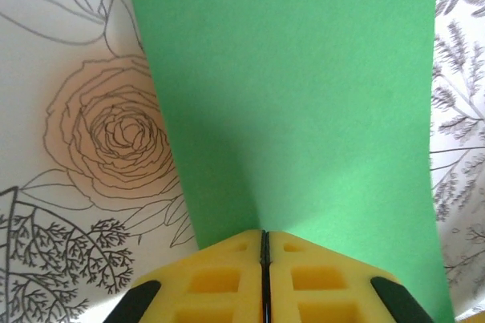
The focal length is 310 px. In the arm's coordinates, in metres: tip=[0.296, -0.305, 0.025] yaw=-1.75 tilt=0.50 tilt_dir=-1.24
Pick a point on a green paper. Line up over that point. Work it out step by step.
Green paper: pixel (289, 46)
Spot straight below the gripper: (251, 229)
Gap right in the picture ≈ 0.008 m
Gap up in the picture ≈ 0.057 m
Picture right, in the arm's axes = (cos(yaw), sin(yaw)) = (cos(-1.75), sin(-1.75)) = (-0.178, -0.984)
Picture up, in the arm's axes = (-sin(yaw), cos(yaw)) = (0.984, -0.178)
Move = gap right × picture right + gap up × picture up = 0.008 × (-0.178, -0.984) + 0.057 × (0.984, -0.178) = (0.055, -0.018) m
New position = tip + move = (0.296, -0.305) + (0.055, -0.018) = (0.351, -0.323) m
Length of the move = √(0.055² + (-0.018)²) = 0.058 m
Lined up already (within 0.02 m)? 0.058 ≥ 0.02, so no
